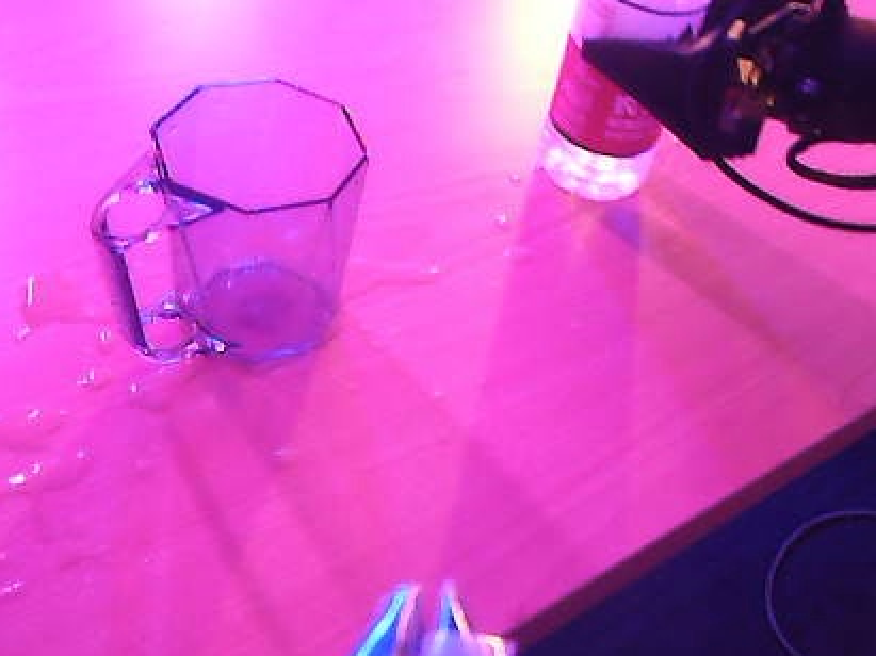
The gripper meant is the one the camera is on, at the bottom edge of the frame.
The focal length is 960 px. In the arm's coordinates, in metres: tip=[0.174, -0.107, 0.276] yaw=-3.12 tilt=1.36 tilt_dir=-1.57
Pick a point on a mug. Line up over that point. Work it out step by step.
Mug: pixel (231, 222)
Going straight down, the gripper lands: below the picture
Error right in the picture ≈ -0.081 m
Error up in the picture ≈ 0.226 m
Picture right, in the arm's axes = (cos(yaw), sin(yaw)) = (cos(-3.12), sin(-3.12)) = (-1.000, -0.022)
Picture up, in the arm's axes = (-sin(yaw), cos(yaw)) = (0.022, -1.000)
Move = error right × picture right + error up × picture up = -0.081 × (-1.000, -0.022) + 0.226 × (0.022, -1.000) = (0.086, -0.224) m
Goal = tip + move = (0.174, -0.107) + (0.086, -0.224) = (0.260, -0.331) m
Length of the move = √(0.086² + (-0.224)²) = 0.240 m
Lined up already (within 0.02 m)? 0.240 ≥ 0.02, so no
